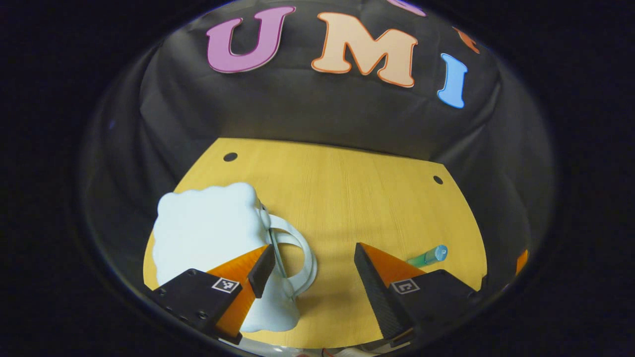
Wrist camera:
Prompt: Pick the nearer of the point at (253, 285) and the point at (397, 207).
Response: The point at (253, 285), by the look of it.

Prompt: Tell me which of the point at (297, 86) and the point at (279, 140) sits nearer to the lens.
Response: The point at (297, 86) is in front.

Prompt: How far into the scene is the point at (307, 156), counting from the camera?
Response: Depth: 60.2 cm.

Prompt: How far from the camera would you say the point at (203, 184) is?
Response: 46.6 cm, roughly.

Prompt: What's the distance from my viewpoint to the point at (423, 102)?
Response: About 39.9 cm.

